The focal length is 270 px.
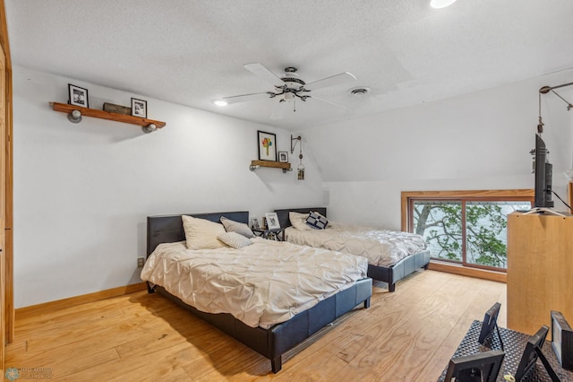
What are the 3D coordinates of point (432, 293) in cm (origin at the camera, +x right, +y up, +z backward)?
(182, -128, -341)

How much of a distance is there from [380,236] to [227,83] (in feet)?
9.96

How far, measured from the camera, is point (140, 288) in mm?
3533

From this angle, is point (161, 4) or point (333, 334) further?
point (333, 334)

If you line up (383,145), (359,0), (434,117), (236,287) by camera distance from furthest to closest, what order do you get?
1. (383,145)
2. (434,117)
3. (236,287)
4. (359,0)

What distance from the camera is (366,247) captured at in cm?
369

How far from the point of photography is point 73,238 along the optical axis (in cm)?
307

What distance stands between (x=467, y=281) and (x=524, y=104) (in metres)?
2.40

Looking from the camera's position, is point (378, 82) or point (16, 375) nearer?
point (16, 375)

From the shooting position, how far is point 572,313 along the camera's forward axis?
171 cm

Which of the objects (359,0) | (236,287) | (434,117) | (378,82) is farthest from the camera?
(434,117)

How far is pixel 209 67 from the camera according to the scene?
2.75 metres

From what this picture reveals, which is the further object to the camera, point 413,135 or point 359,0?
point 413,135

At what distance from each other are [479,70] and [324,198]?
12.4ft

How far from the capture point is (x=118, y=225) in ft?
11.1

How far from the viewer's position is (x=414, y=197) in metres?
4.80

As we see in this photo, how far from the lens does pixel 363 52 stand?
2.44 metres

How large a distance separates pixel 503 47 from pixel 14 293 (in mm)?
5102

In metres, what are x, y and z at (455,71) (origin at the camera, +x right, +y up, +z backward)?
(1.72, 1.22, -2.79)

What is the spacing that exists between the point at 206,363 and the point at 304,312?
0.82m

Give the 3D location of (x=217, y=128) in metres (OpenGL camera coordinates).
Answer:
(-1.10, 0.98, -4.34)

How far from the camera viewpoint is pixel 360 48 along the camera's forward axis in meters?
2.38

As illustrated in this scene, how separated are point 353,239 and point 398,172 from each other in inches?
66.8
